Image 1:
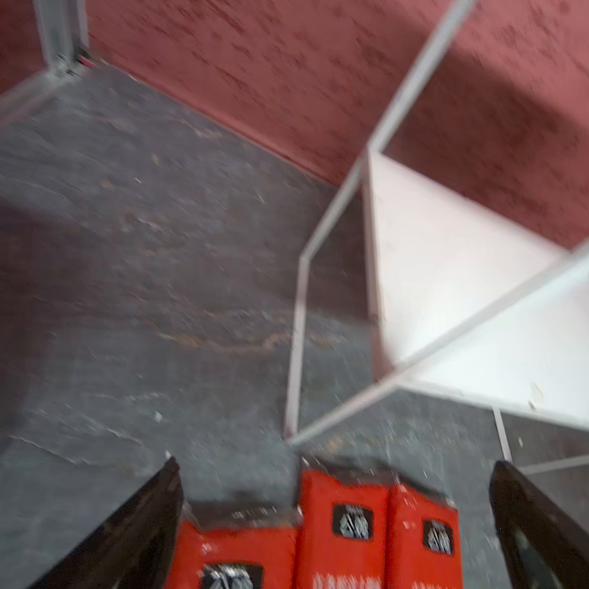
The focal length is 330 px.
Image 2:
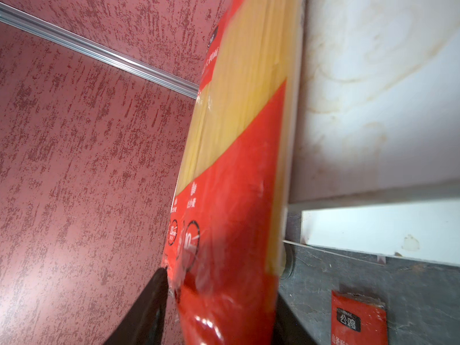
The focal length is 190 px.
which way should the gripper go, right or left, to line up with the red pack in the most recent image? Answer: right
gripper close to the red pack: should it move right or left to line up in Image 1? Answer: right
